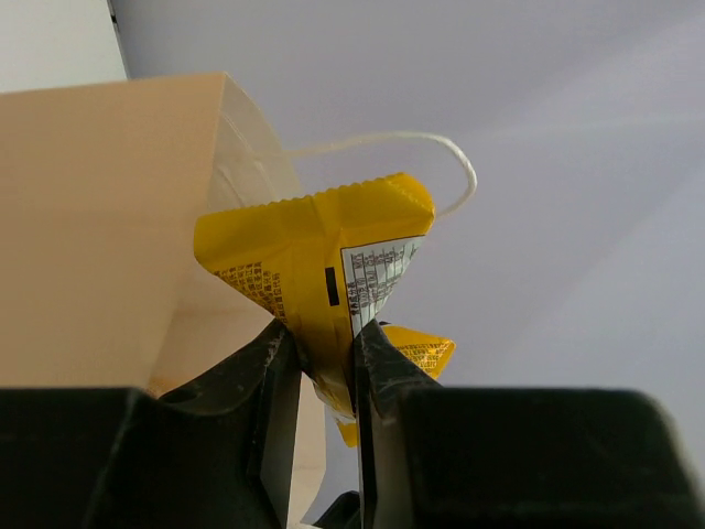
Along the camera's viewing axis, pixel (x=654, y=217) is 56 cm out.
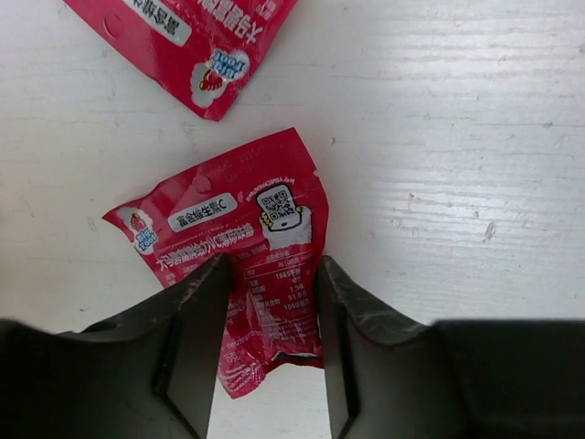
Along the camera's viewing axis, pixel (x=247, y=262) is 13 cm out.
